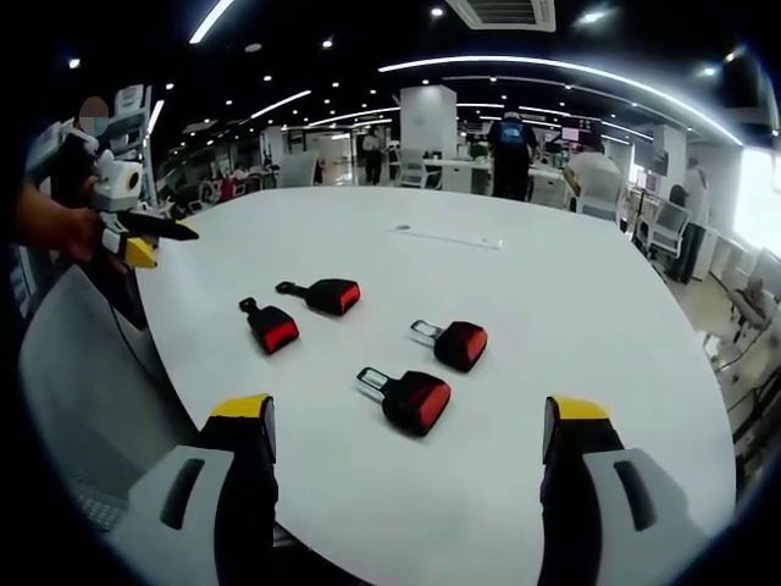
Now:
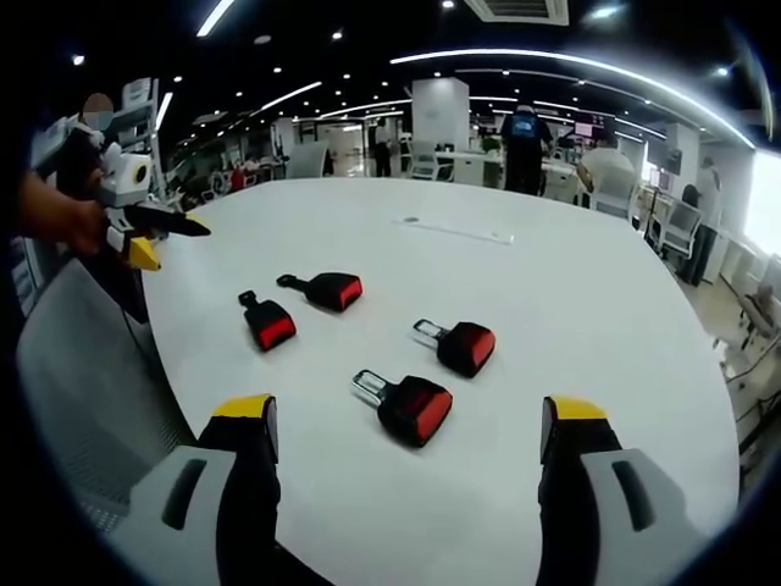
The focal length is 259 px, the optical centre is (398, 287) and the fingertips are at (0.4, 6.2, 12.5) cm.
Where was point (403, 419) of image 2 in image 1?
[407, 411]
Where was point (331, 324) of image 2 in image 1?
[331, 327]
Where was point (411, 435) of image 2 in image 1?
[415, 424]
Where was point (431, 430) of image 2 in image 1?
[432, 419]
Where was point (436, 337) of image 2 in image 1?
[432, 336]
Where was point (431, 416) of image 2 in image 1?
[432, 407]
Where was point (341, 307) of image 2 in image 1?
[340, 310]
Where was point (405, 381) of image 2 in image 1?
[406, 376]
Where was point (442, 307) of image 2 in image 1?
[435, 310]
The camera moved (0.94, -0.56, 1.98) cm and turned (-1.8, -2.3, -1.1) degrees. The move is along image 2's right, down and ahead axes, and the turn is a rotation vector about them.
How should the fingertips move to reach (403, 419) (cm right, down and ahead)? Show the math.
Match in image 1: (407, 411)
Lens distortion: too large to triangulate
Depth ≈ 18.3 cm
Right of the camera ≈ 0.4 cm
Down from the camera ≈ 10.3 cm
From the fingertips = (right, down, depth) - fingertips = (0.4, 10.3, 18.3) - (0.4, 6.2, 12.5) = (0.0, 4.1, 5.8) cm
Between the fingers? no
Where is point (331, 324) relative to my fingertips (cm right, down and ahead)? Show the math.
Match in image 1: (331, 327)
Lens distortion: small
Corrected for the turn = (331, 327) rotated by (1.8, 2.3, 1.1) degrees = (342, 317)
Parallax in x = 342 - 331 = 11 px
Pixels from centre = 342 - 398 = -56 px
Depth = (focal length * move right - pixels from centre * move ahead) / parallax = (259 * 0.94 - (-56) * 1.98) / 11 = (243.46 - (-110.88)) / 11 = 354.34 / 11 = 32.2 cm
Right of the camera ≈ -8.6 cm
Down from the camera ≈ 4.7 cm
From the fingertips = (right, down, depth) - fingertips = (-8.6, 4.7, 32.2) - (0.4, 6.2, 12.5) = (-9.0, -1.5, 19.7) cm
Between the fingers? no
